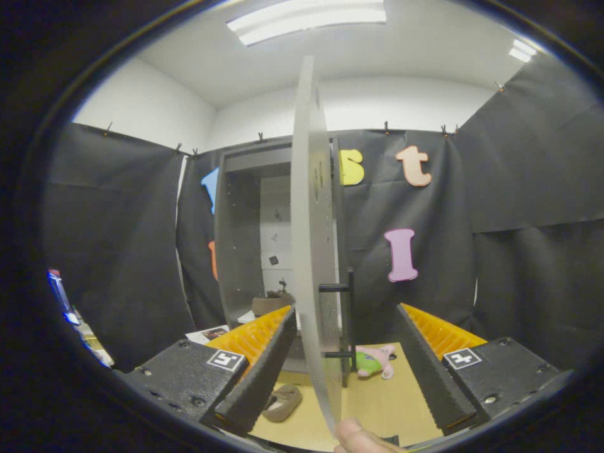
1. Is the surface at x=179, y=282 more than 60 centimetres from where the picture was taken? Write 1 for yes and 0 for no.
1
